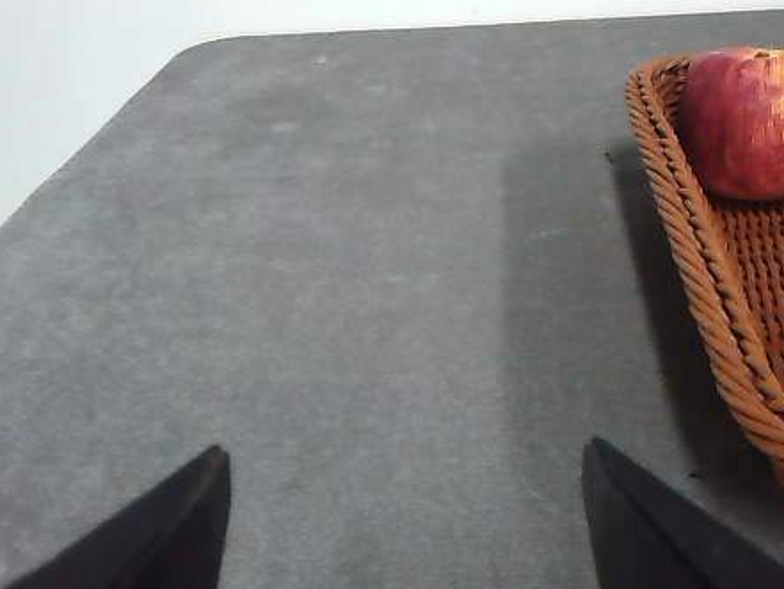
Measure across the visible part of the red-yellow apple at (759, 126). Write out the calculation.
Physical span ≈ 6.7 cm
Edge pixels: (759, 48), (759, 198)
Apparent span = 198 - 48 = 150 px
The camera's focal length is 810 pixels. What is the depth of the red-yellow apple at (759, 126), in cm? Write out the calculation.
Depth = focal length * physical span / apparent span = 810 * 6.7 / 150 = 36.2 cm
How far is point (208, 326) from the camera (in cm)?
35.7
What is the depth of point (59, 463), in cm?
29.2
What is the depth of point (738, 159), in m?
0.363
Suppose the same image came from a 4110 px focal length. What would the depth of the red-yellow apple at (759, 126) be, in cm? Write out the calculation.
Depth = focal length * physical span / apparent span = 4110 * 6.7 / 150 = 183.6 cm
